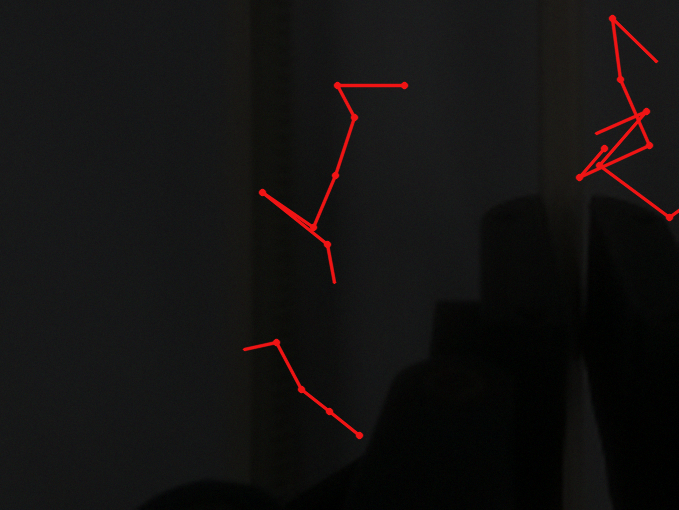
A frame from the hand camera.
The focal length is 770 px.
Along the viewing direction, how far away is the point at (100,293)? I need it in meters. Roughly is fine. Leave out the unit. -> 0.15
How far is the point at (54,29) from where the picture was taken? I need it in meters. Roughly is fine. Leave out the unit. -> 0.15
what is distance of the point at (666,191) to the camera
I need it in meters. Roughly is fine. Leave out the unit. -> 0.13
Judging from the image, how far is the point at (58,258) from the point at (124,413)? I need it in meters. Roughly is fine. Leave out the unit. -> 0.03
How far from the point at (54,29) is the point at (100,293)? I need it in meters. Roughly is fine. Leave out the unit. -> 0.05
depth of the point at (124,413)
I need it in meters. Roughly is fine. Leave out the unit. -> 0.16
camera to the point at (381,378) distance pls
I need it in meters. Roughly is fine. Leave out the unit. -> 0.14
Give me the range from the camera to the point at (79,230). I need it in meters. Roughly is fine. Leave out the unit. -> 0.15
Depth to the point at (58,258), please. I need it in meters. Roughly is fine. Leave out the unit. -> 0.15
